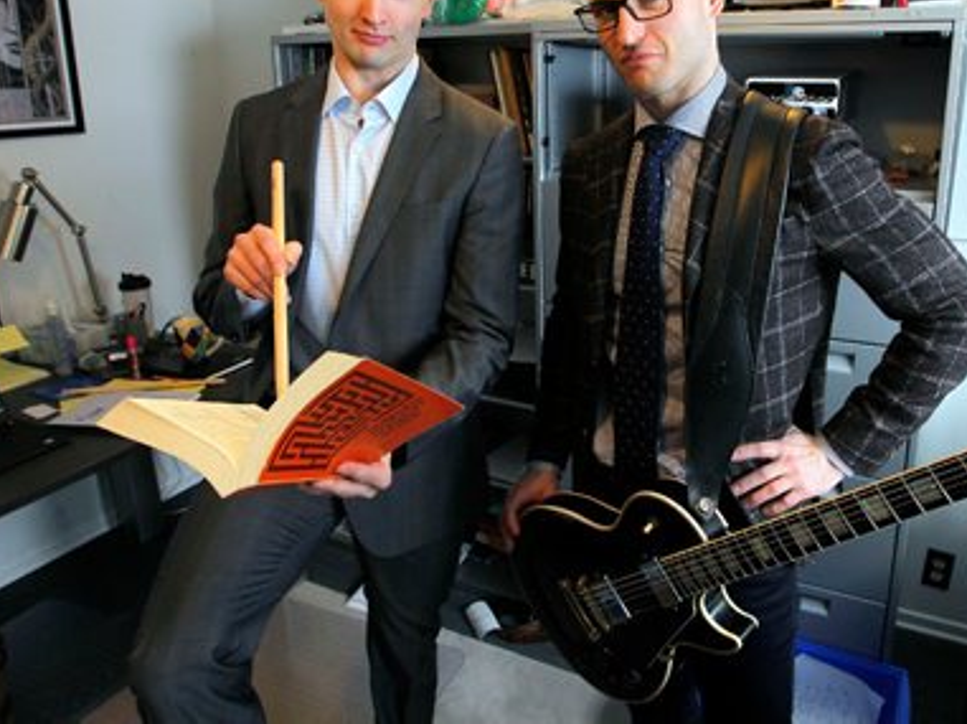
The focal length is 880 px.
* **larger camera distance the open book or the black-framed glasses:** black-framed glasses
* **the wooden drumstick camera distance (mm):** 848
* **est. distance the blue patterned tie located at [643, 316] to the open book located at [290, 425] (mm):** 384
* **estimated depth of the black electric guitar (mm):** 953
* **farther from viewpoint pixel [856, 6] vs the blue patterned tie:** pixel [856, 6]
